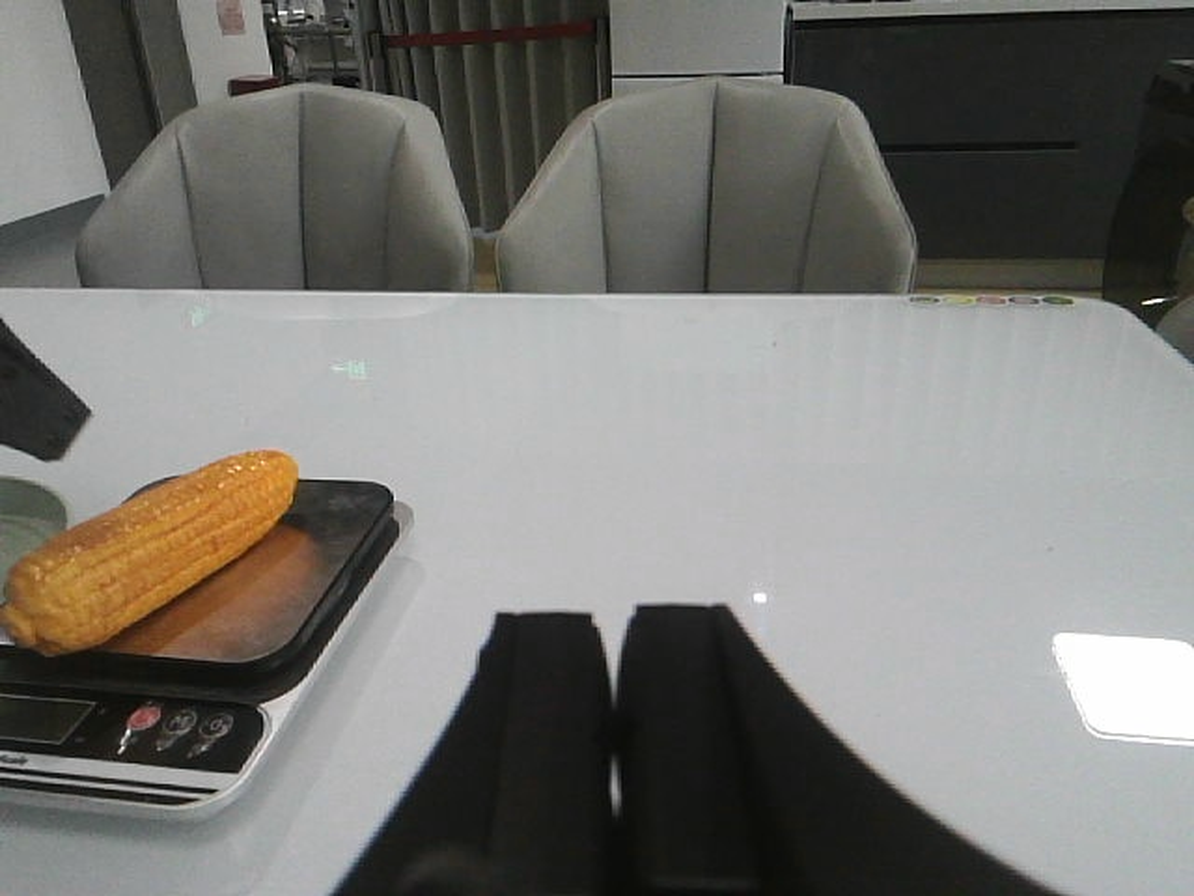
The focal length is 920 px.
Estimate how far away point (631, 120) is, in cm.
114.0
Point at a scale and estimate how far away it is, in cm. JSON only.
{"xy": [152, 723], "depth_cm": 34.2}
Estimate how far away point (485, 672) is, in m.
0.10
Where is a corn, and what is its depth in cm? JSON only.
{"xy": [125, 560], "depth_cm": 36.3}
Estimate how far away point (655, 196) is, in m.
1.15
